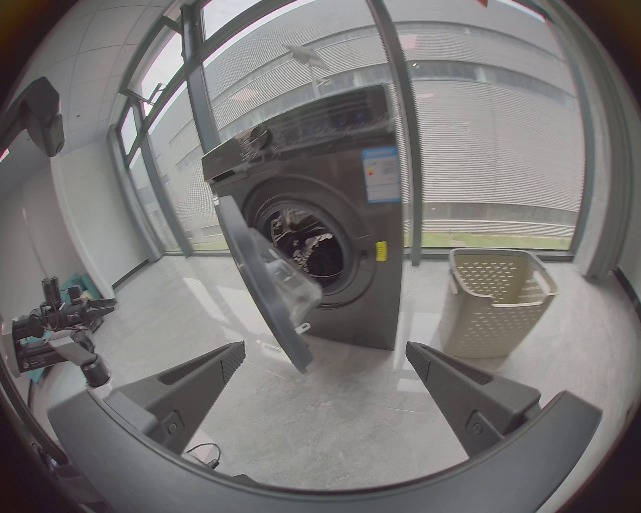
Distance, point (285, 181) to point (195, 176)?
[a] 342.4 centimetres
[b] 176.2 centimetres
b
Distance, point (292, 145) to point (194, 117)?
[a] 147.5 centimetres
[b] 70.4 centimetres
a
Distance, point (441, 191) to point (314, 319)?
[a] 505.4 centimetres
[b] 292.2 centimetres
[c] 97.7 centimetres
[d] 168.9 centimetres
c
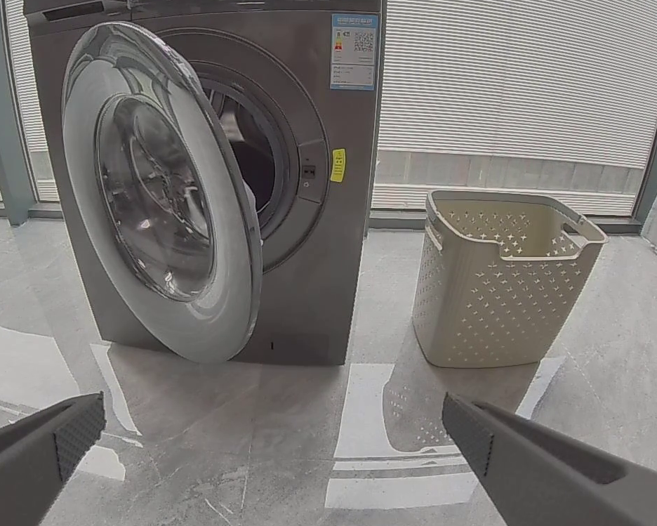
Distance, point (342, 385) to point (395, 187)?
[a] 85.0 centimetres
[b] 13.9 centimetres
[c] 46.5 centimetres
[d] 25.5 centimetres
a
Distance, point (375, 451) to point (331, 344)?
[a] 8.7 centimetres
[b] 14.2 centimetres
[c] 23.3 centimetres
c
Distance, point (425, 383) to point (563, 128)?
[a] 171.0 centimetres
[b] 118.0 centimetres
b
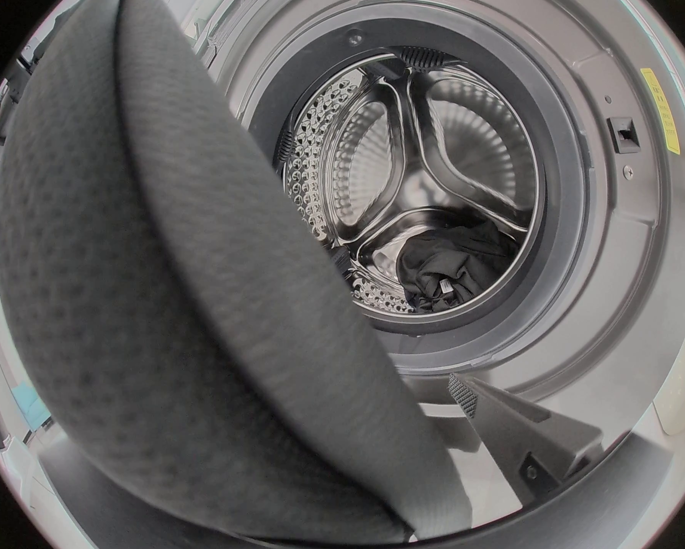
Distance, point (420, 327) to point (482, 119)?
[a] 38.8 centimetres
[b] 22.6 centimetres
a
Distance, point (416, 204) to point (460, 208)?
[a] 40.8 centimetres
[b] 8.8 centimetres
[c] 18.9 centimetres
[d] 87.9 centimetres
b
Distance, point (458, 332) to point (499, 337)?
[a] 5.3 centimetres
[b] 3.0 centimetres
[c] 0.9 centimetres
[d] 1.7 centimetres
a
